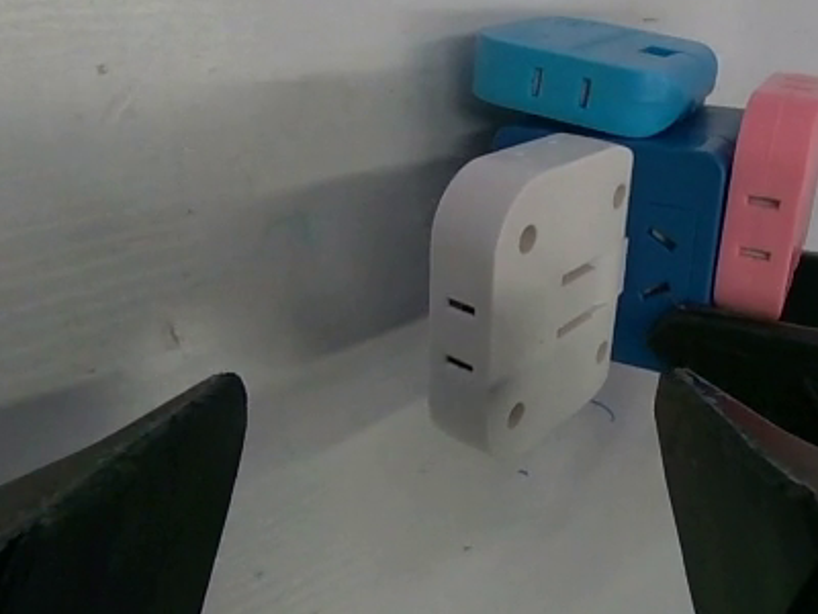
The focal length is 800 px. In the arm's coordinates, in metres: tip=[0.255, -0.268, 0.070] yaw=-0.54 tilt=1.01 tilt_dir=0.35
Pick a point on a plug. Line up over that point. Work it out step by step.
Plug: pixel (524, 289)
Where the gripper would land: (274, 331)
Offset right in the picture ≈ 0.020 m
Offset up in the picture ≈ 0.015 m
Picture right, in the arm's axes = (cos(yaw), sin(yaw)) = (cos(-0.54), sin(-0.54)) = (0.858, -0.514)
Picture up, in the arm's axes = (-sin(yaw), cos(yaw)) = (0.514, 0.858)
Move = offset right × picture right + offset up × picture up = 0.020 × (0.858, -0.514) + 0.015 × (0.514, 0.858) = (0.025, 0.003) m
New position = tip + move = (0.255, -0.268) + (0.025, 0.003) = (0.280, -0.265) m
Distance to move = √(0.025² + 0.003²) = 0.025 m
Already lined up (within 0.02 m)? 0.025 ≥ 0.02, so no
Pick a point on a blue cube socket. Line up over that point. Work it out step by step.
Blue cube socket: pixel (677, 236)
Where the gripper would land: (274, 331)
Offset right in the picture ≈ 0.069 m
Offset up in the picture ≈ 0.024 m
Picture right, in the arm's axes = (cos(yaw), sin(yaw)) = (cos(-0.54), sin(-0.54)) = (0.858, -0.514)
Picture up, in the arm's axes = (-sin(yaw), cos(yaw)) = (0.514, 0.858)
Move = offset right × picture right + offset up × picture up = 0.069 × (0.858, -0.514) + 0.024 × (0.514, 0.858) = (0.072, -0.015) m
New position = tip + move = (0.255, -0.268) + (0.072, -0.015) = (0.327, -0.283) m
Distance to move = √(0.072² + (-0.015)²) = 0.074 m
Already lined up (within 0.02 m)? 0.074 ≥ 0.02, so no
